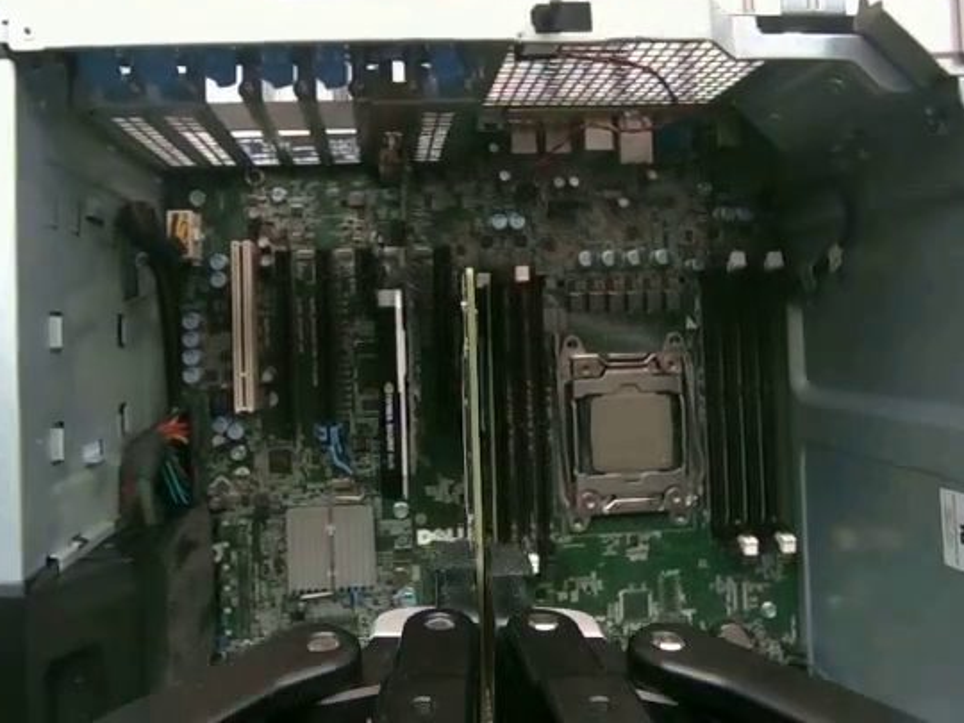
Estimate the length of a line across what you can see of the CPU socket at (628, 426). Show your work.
True size ≈ 8.3 cm
Endpoints: (625, 355), (632, 513)
Size in the image = √((632 - 625)² + (513 - 355)²) = 158 px
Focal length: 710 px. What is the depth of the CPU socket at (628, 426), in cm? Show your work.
Distance from the camera = focal length · true size / size in the image = 710 · 8.3 / 158 = 37.3 cm
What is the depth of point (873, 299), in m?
0.321
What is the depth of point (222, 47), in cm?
22.1
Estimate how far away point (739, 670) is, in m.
0.100
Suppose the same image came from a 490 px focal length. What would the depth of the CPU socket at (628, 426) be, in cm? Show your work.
Distance from the camera = focal length · true size / size in the image = 490 · 8.3 / 158 = 25.7 cm
